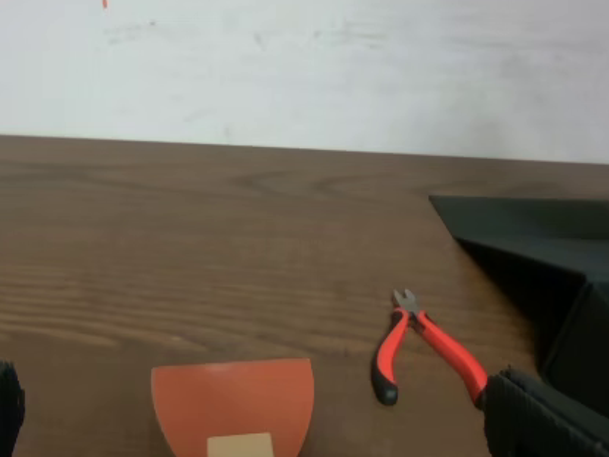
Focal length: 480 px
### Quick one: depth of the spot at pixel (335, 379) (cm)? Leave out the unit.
30.8

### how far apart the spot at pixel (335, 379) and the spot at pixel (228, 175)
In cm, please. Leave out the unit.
29.5

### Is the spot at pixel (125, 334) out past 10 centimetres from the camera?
Yes.

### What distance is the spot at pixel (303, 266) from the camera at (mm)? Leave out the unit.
406

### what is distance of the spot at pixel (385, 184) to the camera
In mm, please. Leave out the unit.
545

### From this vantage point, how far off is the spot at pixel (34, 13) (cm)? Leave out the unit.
51.5

